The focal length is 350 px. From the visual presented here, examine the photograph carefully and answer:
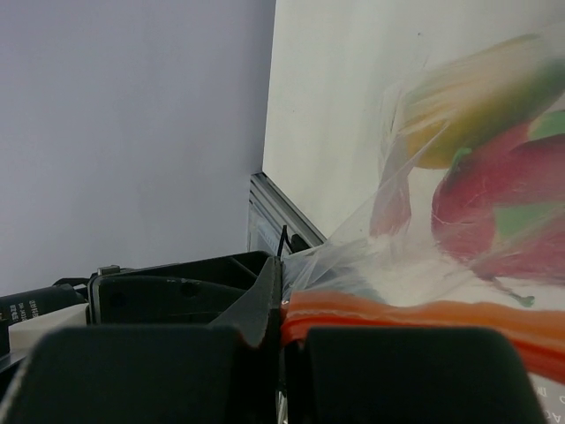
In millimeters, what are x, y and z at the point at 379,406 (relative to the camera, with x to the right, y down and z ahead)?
(8, 16, 29)

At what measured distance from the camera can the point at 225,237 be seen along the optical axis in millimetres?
911

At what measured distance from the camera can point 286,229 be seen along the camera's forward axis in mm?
706

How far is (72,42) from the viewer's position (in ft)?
1.675

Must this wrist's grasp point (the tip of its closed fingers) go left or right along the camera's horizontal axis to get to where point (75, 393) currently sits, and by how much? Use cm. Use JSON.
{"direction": "left", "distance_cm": 1.7}

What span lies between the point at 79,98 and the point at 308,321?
2.057 feet

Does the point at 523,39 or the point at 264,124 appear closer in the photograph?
the point at 523,39

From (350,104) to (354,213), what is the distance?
0.509 feet

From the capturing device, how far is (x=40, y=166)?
0.585 metres

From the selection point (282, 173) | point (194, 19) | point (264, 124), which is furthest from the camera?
point (264, 124)

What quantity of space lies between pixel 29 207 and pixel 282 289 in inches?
27.17

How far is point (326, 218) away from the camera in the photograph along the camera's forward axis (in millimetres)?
597

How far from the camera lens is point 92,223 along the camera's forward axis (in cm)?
69.4

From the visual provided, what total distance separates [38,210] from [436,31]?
2.261 ft

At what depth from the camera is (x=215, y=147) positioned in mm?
740

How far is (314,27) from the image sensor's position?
504 mm

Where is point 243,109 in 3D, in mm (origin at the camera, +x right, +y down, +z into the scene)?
(-89, -222, 719)

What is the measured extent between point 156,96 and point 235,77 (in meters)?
0.154

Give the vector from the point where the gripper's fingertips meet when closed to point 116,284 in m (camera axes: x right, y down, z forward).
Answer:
(-0.080, 0.014, 0.016)

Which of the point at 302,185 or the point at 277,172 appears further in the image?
the point at 277,172

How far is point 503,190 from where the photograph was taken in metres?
0.259

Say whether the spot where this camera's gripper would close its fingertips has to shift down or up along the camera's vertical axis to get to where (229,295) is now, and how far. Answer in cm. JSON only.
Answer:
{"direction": "down", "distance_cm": 2.1}

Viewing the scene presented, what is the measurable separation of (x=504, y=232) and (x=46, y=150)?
0.663 m

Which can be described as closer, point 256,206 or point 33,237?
point 33,237

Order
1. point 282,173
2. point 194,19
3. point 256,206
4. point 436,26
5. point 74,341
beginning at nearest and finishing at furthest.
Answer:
point 74,341, point 436,26, point 194,19, point 282,173, point 256,206

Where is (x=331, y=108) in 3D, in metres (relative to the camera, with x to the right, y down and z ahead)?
(0.067, -0.160, 0.513)

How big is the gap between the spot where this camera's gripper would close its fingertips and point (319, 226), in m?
0.478
